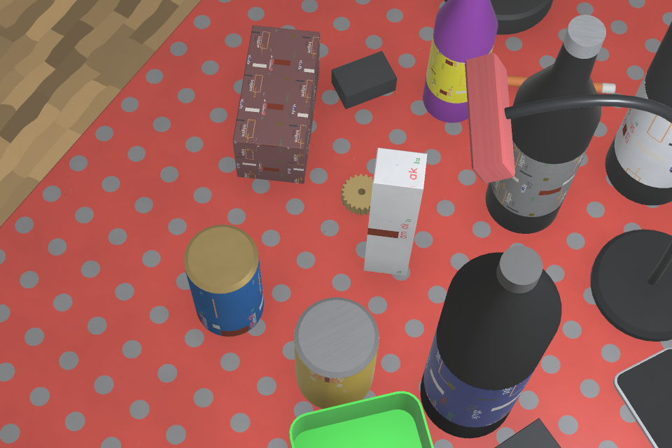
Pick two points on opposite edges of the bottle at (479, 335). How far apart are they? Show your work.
Actual size ≈ 8.7 cm
Endpoints: (441, 313), (536, 368)
Size in the image = √((536 − 441)² + (368 − 313)²) = 110 px
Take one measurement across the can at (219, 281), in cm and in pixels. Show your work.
Actual size ≈ 6.3 cm
Endpoints: (190, 287), (260, 273)
Size in the image = √((260 − 190)² + (287 − 273)²) = 71 px
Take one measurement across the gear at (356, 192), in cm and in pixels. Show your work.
Actual size ≈ 3.7 cm
Endpoints: (354, 211), (358, 176)
Size in the image = √((358 − 354)² + (211 − 176)²) = 35 px
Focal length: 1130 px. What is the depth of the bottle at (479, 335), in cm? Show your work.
Depth = focal length × actual size / size in the image = 1130 × 8.7 / 110 = 89.4 cm
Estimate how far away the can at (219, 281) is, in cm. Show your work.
Depth = focal length × actual size / size in the image = 1130 × 6.3 / 71 = 100.3 cm
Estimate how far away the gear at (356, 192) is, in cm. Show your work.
Depth = focal length × actual size / size in the image = 1130 × 3.7 / 35 = 119.5 cm
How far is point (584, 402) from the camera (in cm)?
106.6
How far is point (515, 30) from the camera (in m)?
1.231
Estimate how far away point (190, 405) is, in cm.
105.8
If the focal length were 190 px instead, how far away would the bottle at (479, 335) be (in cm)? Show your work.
Depth = focal length × actual size / size in the image = 190 × 8.7 / 110 = 15.0 cm
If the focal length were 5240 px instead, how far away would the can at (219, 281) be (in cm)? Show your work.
Depth = focal length × actual size / size in the image = 5240 × 6.3 / 71 = 465.0 cm
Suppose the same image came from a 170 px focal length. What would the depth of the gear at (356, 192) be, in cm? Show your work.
Depth = focal length × actual size / size in the image = 170 × 3.7 / 35 = 18.0 cm
